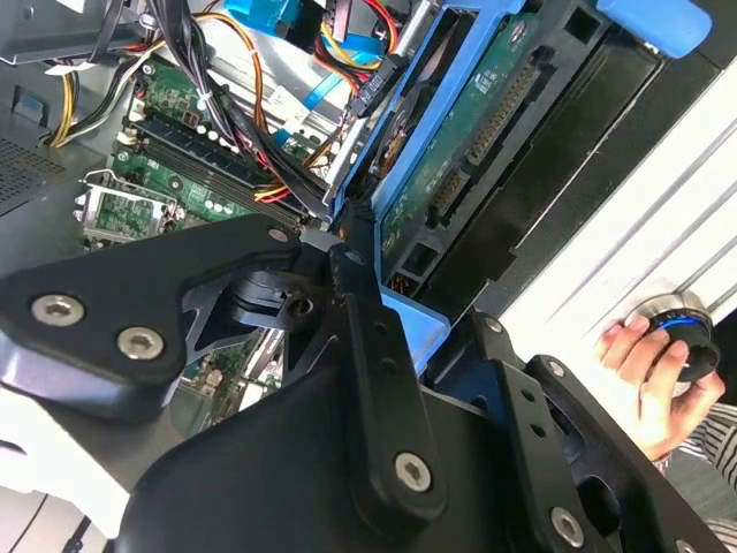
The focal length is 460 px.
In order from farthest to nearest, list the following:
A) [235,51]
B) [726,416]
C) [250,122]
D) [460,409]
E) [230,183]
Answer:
[726,416], [230,183], [235,51], [250,122], [460,409]

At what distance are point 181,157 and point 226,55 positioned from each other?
8.0 centimetres

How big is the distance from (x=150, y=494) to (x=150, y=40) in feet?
1.053

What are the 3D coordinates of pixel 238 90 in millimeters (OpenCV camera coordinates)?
(-93, -135, 334)

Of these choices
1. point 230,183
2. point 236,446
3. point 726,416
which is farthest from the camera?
point 726,416

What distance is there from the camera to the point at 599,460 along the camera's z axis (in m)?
0.096

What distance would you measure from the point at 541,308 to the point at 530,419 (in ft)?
1.200

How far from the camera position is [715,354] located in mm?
378

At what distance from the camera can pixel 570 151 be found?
10.5 cm

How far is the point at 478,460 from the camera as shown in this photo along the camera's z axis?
0.259ft

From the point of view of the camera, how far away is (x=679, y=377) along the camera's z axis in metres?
0.388

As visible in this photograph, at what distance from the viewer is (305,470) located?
63 mm

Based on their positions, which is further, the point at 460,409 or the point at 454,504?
the point at 460,409

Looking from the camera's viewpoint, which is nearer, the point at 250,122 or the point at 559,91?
the point at 559,91

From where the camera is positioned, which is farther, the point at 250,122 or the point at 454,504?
the point at 250,122

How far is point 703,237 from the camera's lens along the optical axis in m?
0.382

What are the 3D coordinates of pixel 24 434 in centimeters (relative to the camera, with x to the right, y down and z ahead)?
(-4.8, 2.2, 6.3)

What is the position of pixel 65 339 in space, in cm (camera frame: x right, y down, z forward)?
(-4.0, 0.9, 6.0)

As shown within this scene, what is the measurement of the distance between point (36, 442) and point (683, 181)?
43.0 centimetres

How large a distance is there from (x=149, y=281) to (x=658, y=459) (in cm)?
50.5

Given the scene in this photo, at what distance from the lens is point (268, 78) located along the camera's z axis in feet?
1.088

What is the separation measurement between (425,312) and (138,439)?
0.075m

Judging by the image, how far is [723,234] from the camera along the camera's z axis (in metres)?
0.379
